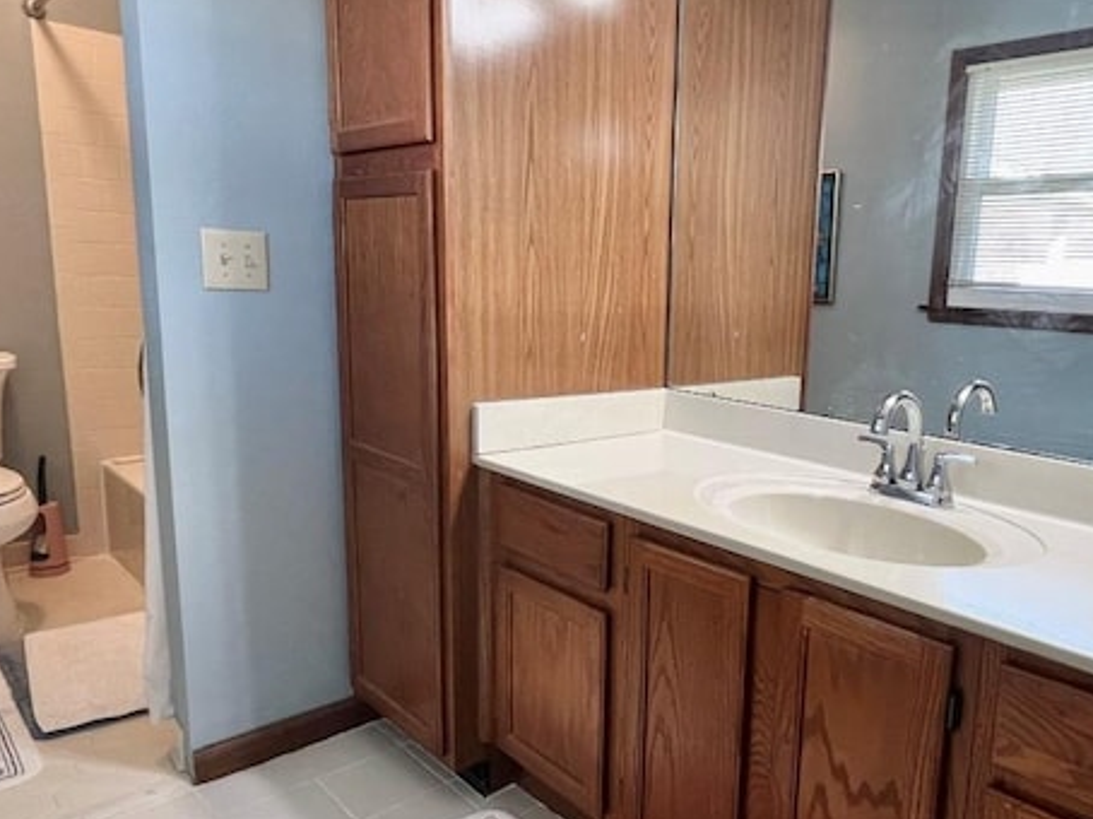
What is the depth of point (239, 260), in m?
1.60
